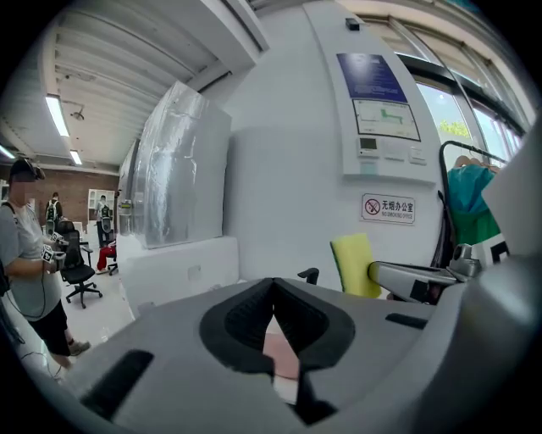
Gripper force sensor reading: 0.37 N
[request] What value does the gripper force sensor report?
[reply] The gripper force sensor reports 0.37 N.
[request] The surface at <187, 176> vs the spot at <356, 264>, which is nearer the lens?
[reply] The spot at <356, 264>.
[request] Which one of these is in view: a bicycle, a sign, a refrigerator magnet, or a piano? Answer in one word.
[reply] Sign
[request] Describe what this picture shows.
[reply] A wide-angle view from a gripper with black jaws shows a white-walled office with people on the left, a tall plastic-wrapped object, signs on the wall, and clothes hanging on a rack at the right.
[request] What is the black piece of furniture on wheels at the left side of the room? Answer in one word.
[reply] Chair
